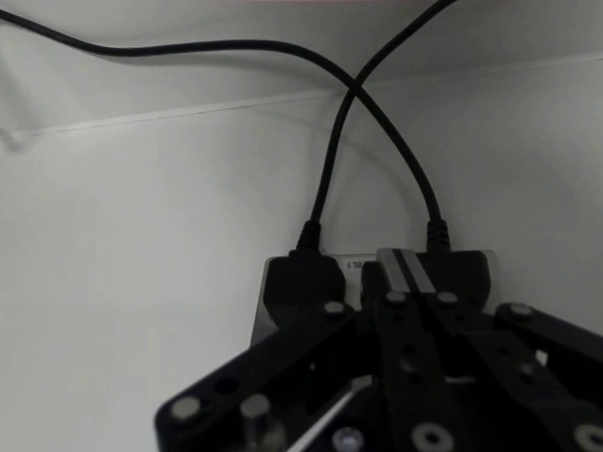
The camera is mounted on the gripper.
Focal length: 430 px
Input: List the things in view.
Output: Two black cables with black plugs, a light-coloured unit they are attached to, a black gripper with metal screws, and white surfaces behind them.
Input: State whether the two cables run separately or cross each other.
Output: They cross each other above the plugs.
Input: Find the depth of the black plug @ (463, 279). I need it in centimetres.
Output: 22.2 cm
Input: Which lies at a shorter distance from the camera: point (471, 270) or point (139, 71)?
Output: point (471, 270)
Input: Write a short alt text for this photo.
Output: A black robotic gripper reaches toward two black plugs whose cables cross in front of a white background.
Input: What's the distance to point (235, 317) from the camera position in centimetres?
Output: 27.9 cm
